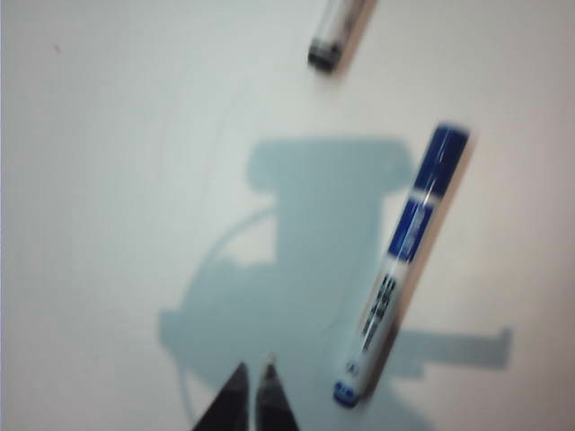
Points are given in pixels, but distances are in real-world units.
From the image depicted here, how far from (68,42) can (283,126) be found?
0.485ft

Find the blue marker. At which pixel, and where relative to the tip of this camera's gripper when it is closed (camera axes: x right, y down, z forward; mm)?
[404, 260], offset (63, -16, 104)

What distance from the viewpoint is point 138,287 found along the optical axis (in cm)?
25.6

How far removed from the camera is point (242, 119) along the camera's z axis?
0.228 metres

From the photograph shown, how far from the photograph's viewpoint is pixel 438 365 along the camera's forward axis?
0.212m

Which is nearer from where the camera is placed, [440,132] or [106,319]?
[440,132]

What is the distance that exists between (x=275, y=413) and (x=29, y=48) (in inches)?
11.22

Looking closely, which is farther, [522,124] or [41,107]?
[41,107]

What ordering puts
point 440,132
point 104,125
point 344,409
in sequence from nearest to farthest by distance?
point 440,132 < point 344,409 < point 104,125

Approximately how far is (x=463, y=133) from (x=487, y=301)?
3.31 inches

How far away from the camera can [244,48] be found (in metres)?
0.223

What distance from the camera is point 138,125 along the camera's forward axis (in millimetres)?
246

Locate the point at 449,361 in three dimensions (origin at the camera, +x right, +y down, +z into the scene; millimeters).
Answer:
(79, 75, 211)

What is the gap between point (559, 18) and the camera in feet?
0.598

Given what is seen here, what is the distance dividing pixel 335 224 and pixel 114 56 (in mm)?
166

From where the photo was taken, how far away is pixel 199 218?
24.1 cm

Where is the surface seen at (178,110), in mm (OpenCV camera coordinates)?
(-68, -62, 238)

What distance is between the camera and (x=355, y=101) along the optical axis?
21.1cm
